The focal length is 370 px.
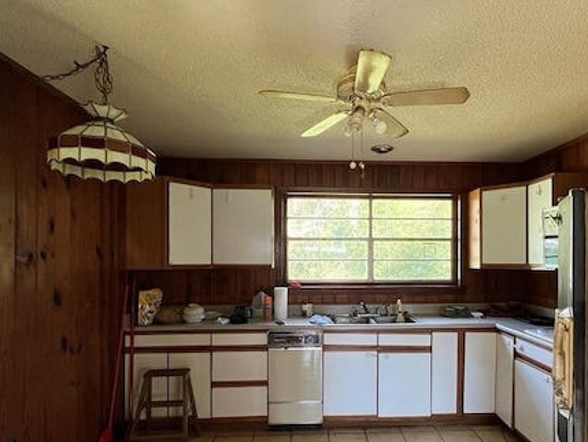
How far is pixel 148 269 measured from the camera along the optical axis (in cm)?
322

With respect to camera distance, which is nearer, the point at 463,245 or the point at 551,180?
the point at 551,180

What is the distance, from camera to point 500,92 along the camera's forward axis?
83.4 inches

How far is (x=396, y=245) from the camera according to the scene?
12.1ft

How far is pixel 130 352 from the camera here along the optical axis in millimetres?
3052

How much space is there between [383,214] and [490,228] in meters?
1.02

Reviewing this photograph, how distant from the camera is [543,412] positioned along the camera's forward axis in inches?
89.1

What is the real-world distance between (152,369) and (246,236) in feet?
4.36

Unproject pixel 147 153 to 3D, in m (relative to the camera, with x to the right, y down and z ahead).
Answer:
(-0.65, -0.29, 1.83)

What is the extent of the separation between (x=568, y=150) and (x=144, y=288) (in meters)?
3.92

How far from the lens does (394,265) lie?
12.0 feet

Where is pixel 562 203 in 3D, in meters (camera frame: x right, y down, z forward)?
(1.27, -0.08, 1.63)

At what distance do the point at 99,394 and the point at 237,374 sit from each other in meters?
0.99

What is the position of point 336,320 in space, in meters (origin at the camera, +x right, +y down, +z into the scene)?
(0.41, 0.93, 3.35)

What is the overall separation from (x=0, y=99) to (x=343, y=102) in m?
1.64

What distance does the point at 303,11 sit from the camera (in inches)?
60.3

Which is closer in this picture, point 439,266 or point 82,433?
point 82,433

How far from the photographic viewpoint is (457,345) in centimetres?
298

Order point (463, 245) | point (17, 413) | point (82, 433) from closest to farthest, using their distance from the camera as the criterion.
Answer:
point (17, 413) < point (82, 433) < point (463, 245)

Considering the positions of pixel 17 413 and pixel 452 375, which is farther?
pixel 452 375

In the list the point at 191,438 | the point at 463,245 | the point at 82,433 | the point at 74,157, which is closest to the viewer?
the point at 74,157

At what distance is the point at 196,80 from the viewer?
2.17 meters

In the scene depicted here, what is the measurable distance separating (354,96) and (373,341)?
2.04 m
